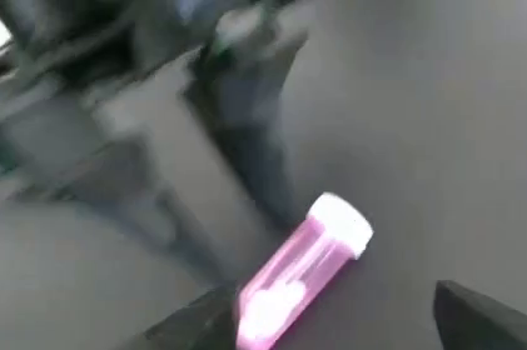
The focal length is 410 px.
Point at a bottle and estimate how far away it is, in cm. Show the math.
Pixel: (302, 268)
Edges: (271, 257), (317, 296)
Size in the image = sqrt((317 - 271)**2 + (296 - 257)**2) = 60 px
Physical size ~ 2.4 cm
Distance from the camera = focal length * physical size / size in the image = 410 * 2.4 / 60 = 16.4 cm
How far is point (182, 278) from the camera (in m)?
0.189
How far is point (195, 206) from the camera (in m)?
0.208
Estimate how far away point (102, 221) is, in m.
0.221
